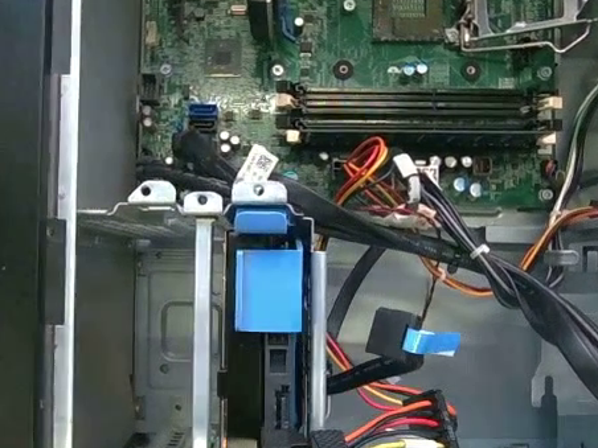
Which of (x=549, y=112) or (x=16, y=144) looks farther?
(x=549, y=112)

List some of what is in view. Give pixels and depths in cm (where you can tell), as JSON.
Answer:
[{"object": "disk", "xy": [267, 288], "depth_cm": 16.5}, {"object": "thin red cable", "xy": [359, 164]}, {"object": "dark plug", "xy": [447, 427], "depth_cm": 18.6}]

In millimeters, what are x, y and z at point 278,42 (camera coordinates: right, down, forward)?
(-13, -107, 317)

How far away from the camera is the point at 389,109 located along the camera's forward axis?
1.007ft

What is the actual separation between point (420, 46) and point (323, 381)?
0.22 metres

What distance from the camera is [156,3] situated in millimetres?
316

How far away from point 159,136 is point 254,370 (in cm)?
18.5

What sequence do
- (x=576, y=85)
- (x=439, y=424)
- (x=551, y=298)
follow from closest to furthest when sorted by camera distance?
(x=439, y=424), (x=551, y=298), (x=576, y=85)

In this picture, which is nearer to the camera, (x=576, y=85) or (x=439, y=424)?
(x=439, y=424)

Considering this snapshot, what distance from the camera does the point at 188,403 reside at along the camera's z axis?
31.0cm

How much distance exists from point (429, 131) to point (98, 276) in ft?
0.60

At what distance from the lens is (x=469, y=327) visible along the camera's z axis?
1.067ft

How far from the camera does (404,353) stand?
145 mm

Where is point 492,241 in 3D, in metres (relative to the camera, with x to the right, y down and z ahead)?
(0.114, 0.011, 0.318)

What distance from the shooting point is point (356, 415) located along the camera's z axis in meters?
0.32

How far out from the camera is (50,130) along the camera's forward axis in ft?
0.51

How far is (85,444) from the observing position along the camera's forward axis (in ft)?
0.69

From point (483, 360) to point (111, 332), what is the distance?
8.66 inches
